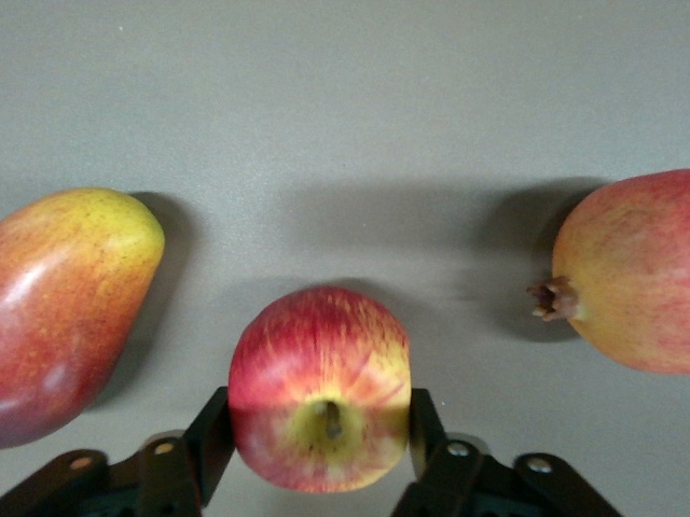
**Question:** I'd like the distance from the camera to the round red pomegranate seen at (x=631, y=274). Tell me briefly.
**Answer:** The depth is 13.3 centimetres.

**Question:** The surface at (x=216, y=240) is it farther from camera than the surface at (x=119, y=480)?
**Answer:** Yes

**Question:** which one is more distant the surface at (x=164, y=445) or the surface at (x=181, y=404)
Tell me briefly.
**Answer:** Farther: the surface at (x=181, y=404)

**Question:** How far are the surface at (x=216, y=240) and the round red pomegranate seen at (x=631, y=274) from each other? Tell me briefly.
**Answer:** Approximately 16.5 centimetres.

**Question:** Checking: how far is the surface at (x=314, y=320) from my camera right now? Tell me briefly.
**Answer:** Depth: 13.6 centimetres.

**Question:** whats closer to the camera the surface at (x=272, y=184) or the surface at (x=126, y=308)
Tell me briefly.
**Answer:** The surface at (x=126, y=308).

